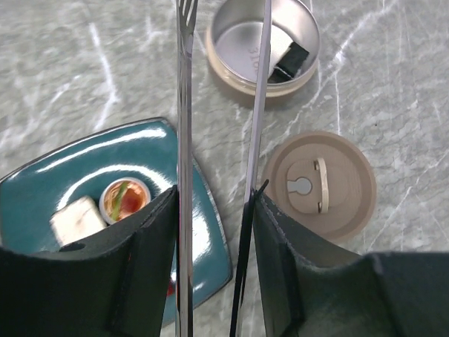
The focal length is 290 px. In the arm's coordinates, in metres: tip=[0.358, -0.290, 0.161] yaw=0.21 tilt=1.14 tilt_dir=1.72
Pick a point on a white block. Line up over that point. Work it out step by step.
White block: pixel (76, 220)
Where the gripper would land: (206, 213)
Error right in the picture ~ -0.111 m
Error up in the picture ~ -0.009 m
Picture right, in the arm's axes = (cos(yaw), sin(yaw)) = (cos(0.21), sin(0.21)) = (0.978, 0.208)
Picture up, in the arm's axes = (-sin(yaw), cos(yaw)) = (-0.208, 0.978)
Move = error right * picture right + error up * picture up = -0.111 * (0.978, 0.208) + (-0.009) * (-0.208, 0.978) = (-0.107, -0.032) m
Target = tip + move = (0.358, -0.290) + (-0.107, -0.032) = (0.251, -0.322) m
Distance to move = sqrt((-0.107)**2 + (-0.032)**2) = 0.112 m
Already lined up (within 0.02 m)? 0.112 >= 0.02, so no
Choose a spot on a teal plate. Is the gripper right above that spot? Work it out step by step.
Teal plate: pixel (125, 155)
Where the gripper would land: (206, 213)
Error right in the picture ~ -0.080 m
Error up in the picture ~ 0.054 m
Picture right, in the arm's axes = (cos(yaw), sin(yaw)) = (cos(0.21), sin(0.21)) = (0.978, 0.208)
Picture up, in the arm's axes = (-sin(yaw), cos(yaw)) = (-0.208, 0.978)
Move = error right * picture right + error up * picture up = -0.080 * (0.978, 0.208) + 0.054 * (-0.208, 0.978) = (-0.089, 0.036) m
Target = tip + move = (0.358, -0.290) + (-0.089, 0.036) = (0.269, -0.254) m
Distance to move = sqrt((-0.089)**2 + 0.036**2) = 0.096 m
Lined up (within 0.02 m)? 0.096 >= 0.02, so no
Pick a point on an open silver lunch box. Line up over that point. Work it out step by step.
Open silver lunch box: pixel (232, 43)
Where the gripper would land: (206, 213)
Error right in the picture ~ 0.025 m
Error up in the picture ~ 0.187 m
Picture right, in the arm's axes = (cos(yaw), sin(yaw)) = (cos(0.21), sin(0.21)) = (0.978, 0.208)
Picture up, in the arm's axes = (-sin(yaw), cos(yaw)) = (-0.208, 0.978)
Move = error right * picture right + error up * picture up = 0.025 * (0.978, 0.208) + 0.187 * (-0.208, 0.978) = (-0.014, 0.188) m
Target = tip + move = (0.358, -0.290) + (-0.014, 0.188) = (0.344, -0.102) m
Distance to move = sqrt((-0.014)**2 + 0.188**2) = 0.189 m
Already lined up (within 0.02 m)? 0.189 >= 0.02, so no
